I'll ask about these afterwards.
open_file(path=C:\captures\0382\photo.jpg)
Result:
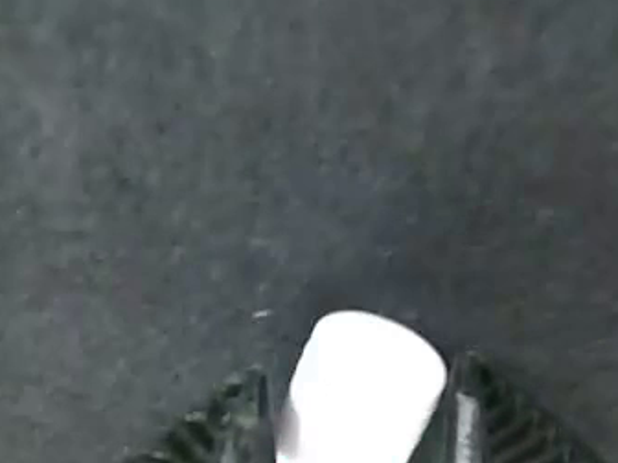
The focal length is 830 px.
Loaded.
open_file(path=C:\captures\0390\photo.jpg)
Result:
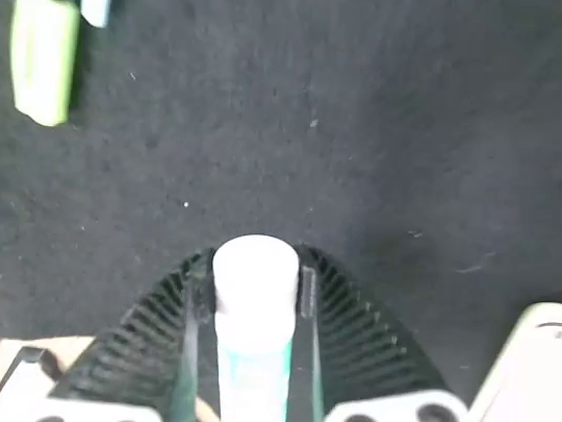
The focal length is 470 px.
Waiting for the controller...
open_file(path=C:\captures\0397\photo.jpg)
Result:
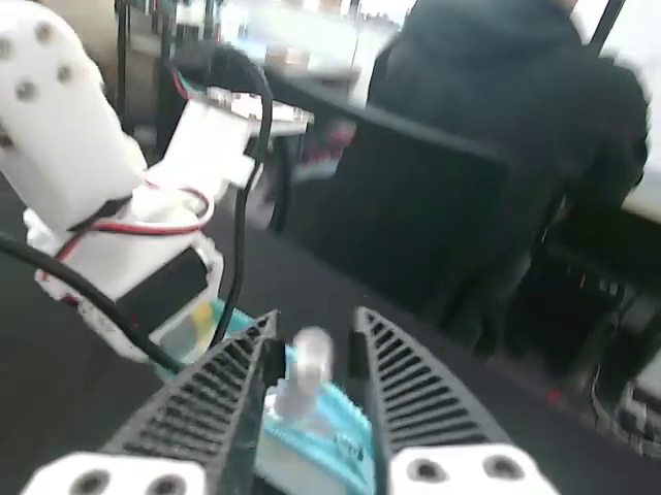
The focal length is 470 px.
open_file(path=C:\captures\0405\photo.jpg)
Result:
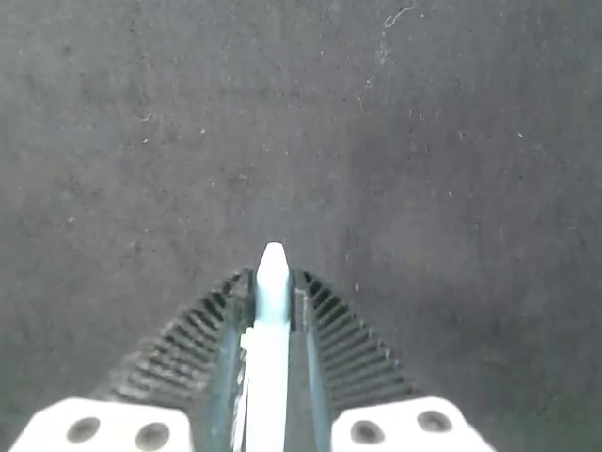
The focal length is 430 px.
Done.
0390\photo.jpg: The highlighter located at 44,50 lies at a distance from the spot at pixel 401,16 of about 107 millimeters.
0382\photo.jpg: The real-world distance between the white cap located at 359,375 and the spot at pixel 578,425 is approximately 37 millimeters.
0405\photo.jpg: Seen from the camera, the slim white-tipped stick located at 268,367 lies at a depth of 129 millimeters.
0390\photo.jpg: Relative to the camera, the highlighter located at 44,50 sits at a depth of 144 millimeters.
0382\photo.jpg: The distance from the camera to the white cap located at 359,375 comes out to 118 millimeters.
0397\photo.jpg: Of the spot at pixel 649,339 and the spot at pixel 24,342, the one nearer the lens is the spot at pixel 24,342.
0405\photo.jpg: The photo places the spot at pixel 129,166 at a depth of 178 millimeters.
